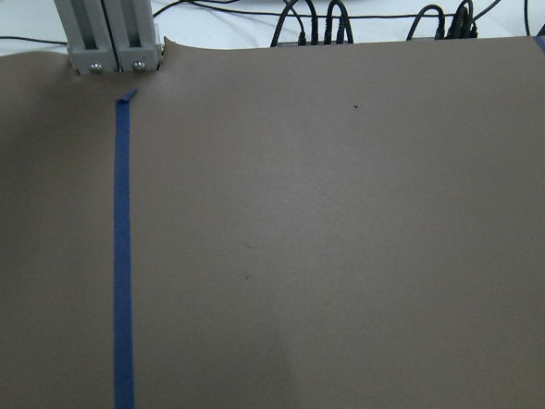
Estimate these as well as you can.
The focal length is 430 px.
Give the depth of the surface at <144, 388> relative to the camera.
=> 8.8in.
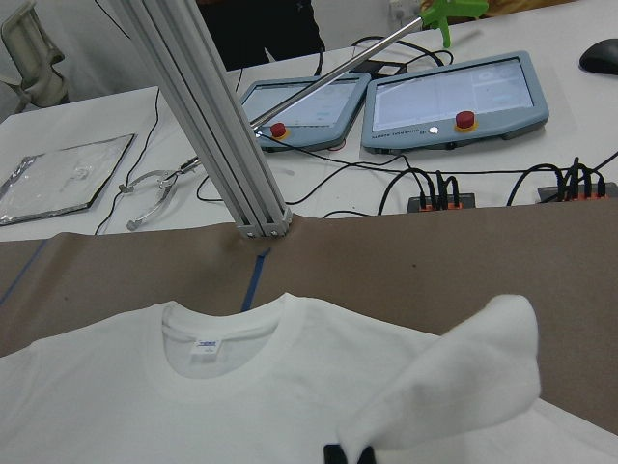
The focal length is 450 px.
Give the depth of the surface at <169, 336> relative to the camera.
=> 20.2in.
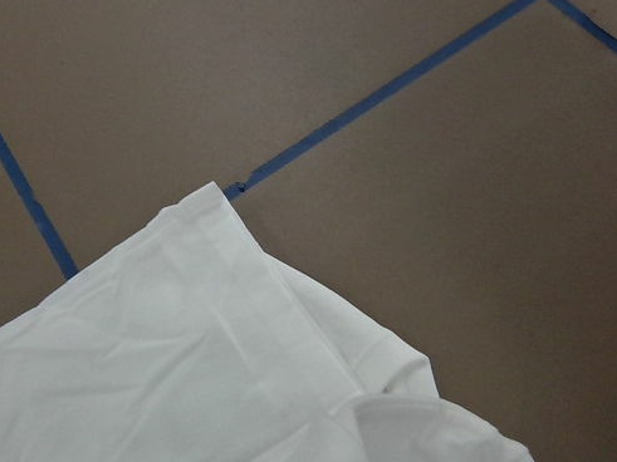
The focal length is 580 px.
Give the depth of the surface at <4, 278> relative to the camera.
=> 15.0in.
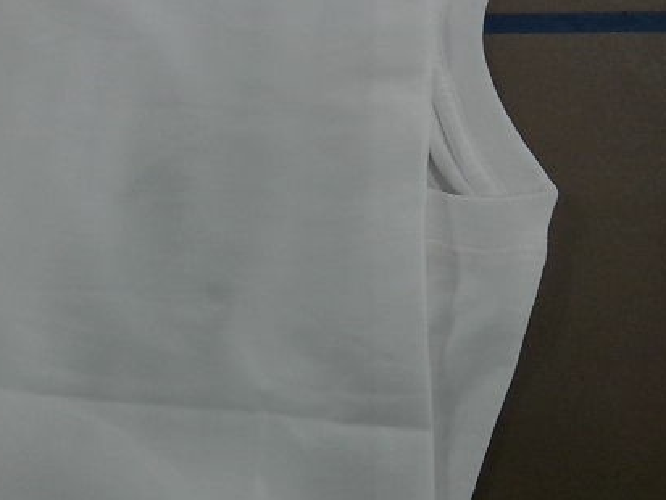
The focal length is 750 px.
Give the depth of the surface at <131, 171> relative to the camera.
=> 12.6in.
